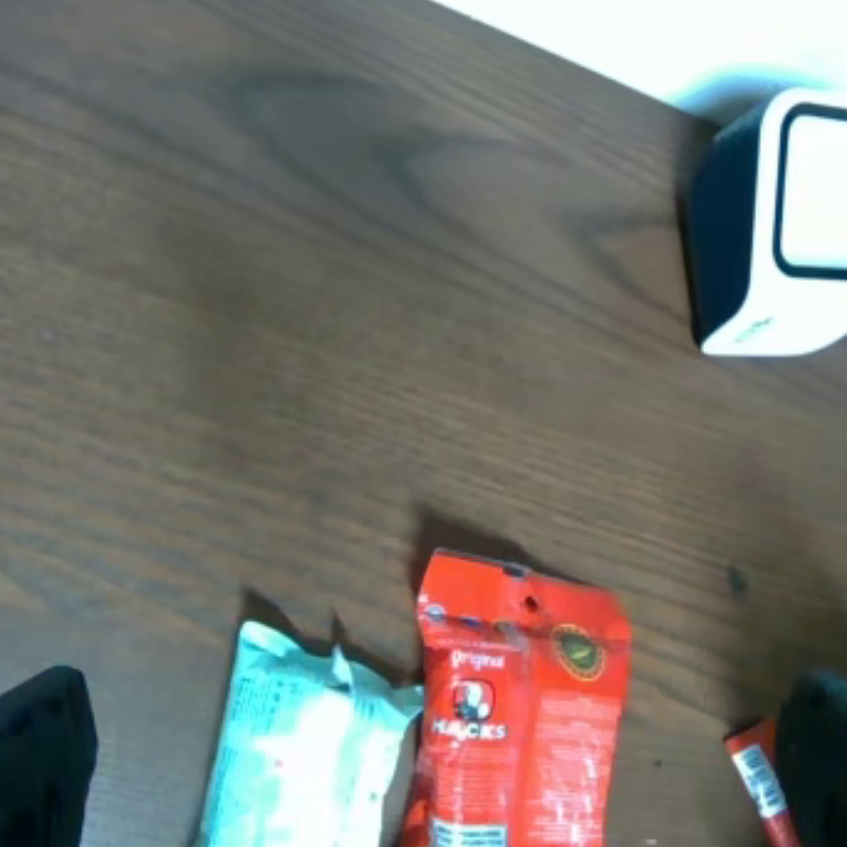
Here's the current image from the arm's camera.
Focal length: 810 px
Please report the distance between the fingertips and the larger red snack packet near (526, 630). (in m) Digits only. -> 0.268
